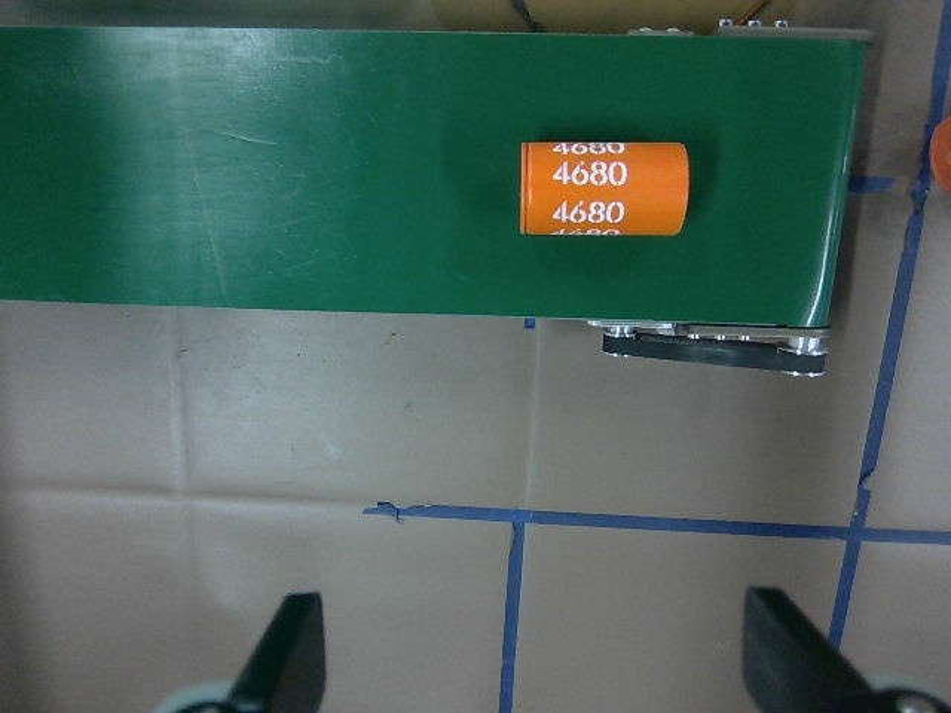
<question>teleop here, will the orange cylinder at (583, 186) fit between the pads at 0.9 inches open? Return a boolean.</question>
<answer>false</answer>
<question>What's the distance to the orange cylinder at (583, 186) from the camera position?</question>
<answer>337 millimetres from the camera.</answer>
